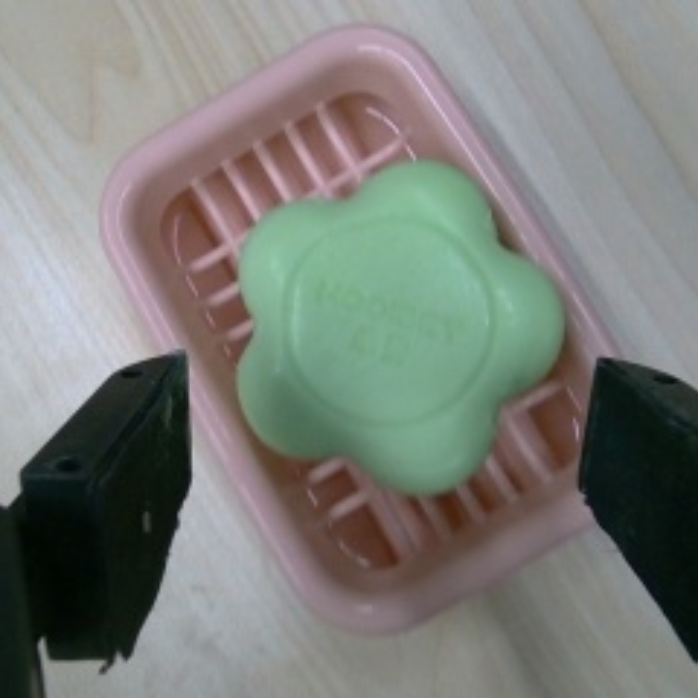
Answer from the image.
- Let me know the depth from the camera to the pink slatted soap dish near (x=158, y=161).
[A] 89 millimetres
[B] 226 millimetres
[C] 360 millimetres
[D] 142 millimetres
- D
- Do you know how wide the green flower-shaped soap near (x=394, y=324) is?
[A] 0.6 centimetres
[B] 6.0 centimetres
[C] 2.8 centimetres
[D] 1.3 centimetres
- B
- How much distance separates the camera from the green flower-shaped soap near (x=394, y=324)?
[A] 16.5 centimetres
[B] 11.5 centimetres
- B
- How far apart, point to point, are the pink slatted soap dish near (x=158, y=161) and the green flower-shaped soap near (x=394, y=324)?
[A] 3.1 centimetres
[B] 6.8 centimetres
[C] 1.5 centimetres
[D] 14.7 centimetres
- B
